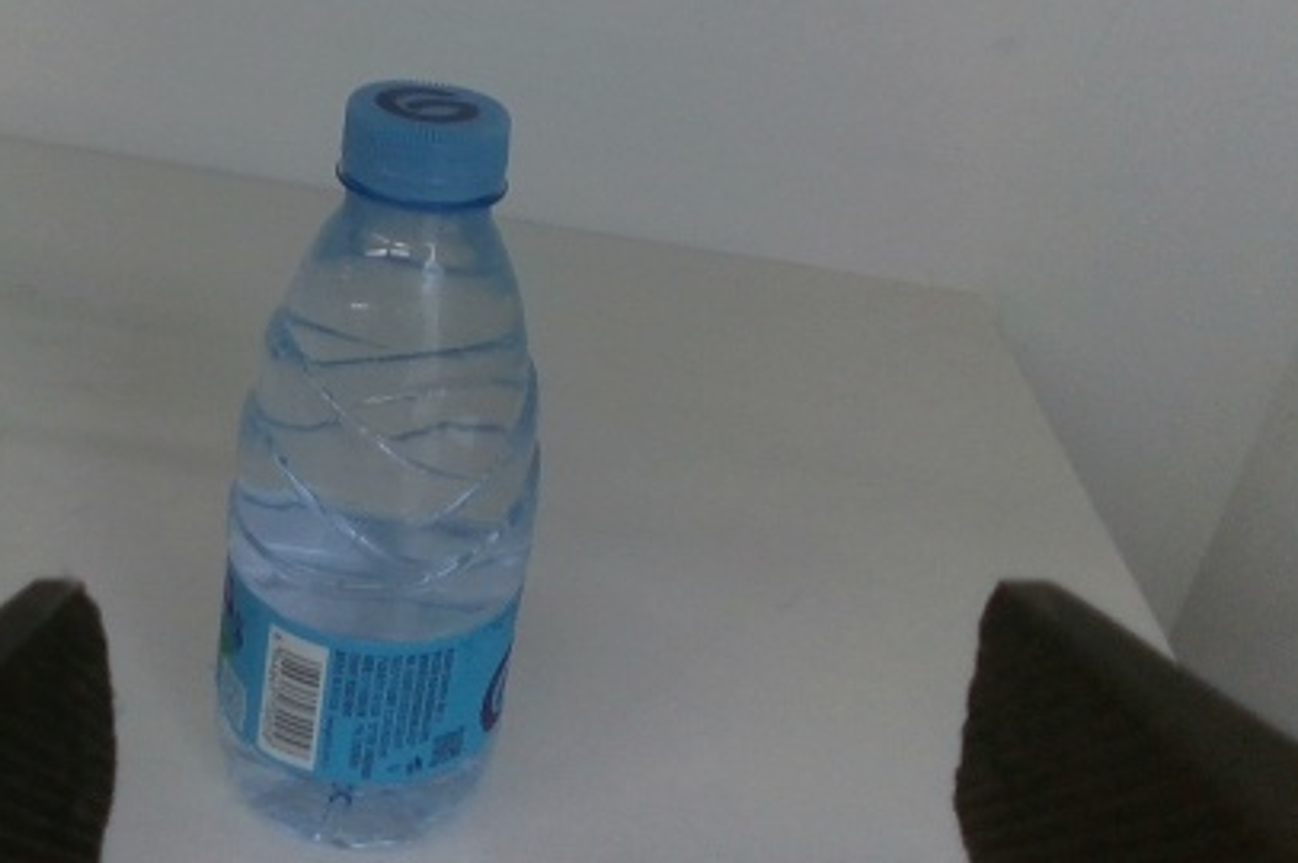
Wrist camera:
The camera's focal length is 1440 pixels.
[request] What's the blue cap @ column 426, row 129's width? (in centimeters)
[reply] 3.1 centimeters
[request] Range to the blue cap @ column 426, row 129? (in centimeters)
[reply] 26.6 centimeters
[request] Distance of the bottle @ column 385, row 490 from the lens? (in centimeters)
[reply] 27.6 centimeters
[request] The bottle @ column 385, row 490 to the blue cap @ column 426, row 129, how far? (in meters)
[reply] 0.069 meters
